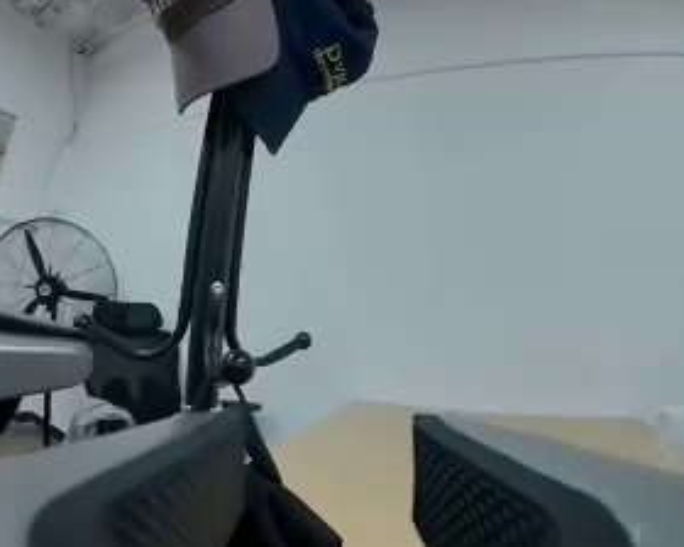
[request] the camera and the spot at pixel (x=602, y=318) more than 200 centimeters apart?
[reply] No.
[request] Tell me the distance from the viewpoint to the spot at pixel (x=355, y=130). In centimetres, please.
[reply] 149 centimeters.
[request] What is the distance between the camera and the spot at pixel (x=13, y=191)? In centimetres, please.
[reply] 194 centimeters.
[request] Need to know if the spot at pixel (x=504, y=115) is further from the camera than the spot at pixel (x=138, y=79).
[reply] No.
